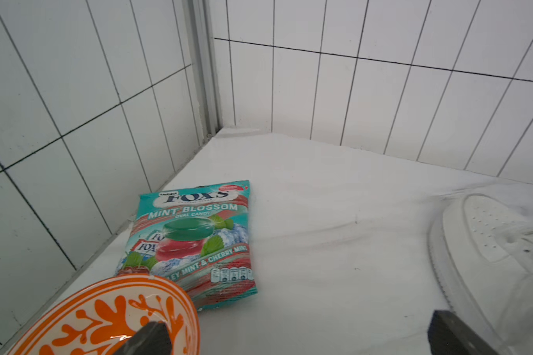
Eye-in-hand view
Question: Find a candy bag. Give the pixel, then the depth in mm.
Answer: (192,237), 255 mm

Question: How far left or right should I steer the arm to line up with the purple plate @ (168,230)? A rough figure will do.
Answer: This photo doesn't show any purple plate.

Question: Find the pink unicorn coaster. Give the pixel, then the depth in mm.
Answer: I'd need a view that shows the pink unicorn coaster, and this one doesn't.

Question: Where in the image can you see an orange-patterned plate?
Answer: (91,334)

